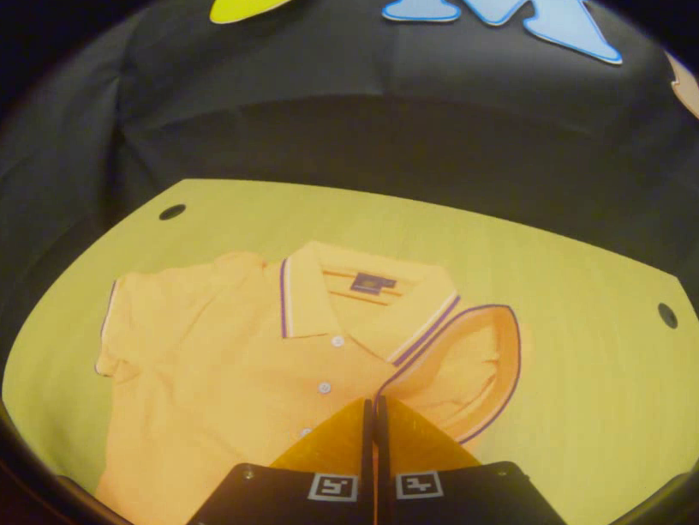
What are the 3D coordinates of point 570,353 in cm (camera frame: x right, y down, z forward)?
(20.7, 9.4, 18.1)

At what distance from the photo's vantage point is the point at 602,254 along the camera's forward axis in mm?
310

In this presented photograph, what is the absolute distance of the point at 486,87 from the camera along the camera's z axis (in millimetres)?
263

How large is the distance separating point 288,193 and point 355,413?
376 mm

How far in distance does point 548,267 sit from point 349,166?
346 millimetres

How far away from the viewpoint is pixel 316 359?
0.18 meters

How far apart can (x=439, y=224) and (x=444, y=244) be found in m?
0.05

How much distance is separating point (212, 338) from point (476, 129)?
1.376 feet

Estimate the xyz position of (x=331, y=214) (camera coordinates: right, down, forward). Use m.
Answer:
(-0.024, -0.072, 0.361)

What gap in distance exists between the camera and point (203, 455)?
0.12 m

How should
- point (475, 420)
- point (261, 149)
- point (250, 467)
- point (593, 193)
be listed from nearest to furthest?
point (250, 467), point (475, 420), point (593, 193), point (261, 149)

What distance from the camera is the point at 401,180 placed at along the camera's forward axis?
41.2cm

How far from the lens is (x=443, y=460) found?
2.75 inches

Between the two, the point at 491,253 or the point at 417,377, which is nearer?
the point at 417,377

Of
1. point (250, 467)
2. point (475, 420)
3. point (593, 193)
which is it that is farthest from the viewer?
point (593, 193)

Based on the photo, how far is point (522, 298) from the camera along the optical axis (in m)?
0.24

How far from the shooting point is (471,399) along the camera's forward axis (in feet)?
0.49

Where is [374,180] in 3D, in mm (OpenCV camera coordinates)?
(39, -153, 429)

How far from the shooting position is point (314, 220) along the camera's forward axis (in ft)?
1.15

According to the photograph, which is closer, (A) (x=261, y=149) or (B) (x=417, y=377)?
(B) (x=417, y=377)

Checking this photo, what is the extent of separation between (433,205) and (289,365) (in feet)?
1.07

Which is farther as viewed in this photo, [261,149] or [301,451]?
[261,149]

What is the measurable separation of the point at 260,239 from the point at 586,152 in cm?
46.6
